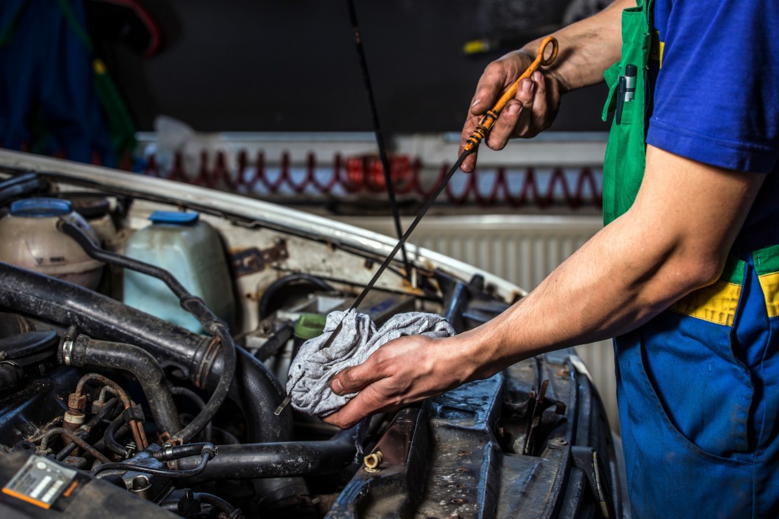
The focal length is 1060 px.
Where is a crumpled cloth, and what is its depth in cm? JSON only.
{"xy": [349, 354], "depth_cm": 110.9}
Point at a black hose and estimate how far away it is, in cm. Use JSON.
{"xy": [189, 307], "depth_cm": 133.4}
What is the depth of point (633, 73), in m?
1.052
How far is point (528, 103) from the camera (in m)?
1.280
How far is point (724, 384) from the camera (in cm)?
103.7
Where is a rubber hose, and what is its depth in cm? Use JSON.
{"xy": [276, 459], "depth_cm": 112.8}
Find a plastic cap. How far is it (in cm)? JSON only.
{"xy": [40, 207], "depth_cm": 147.7}
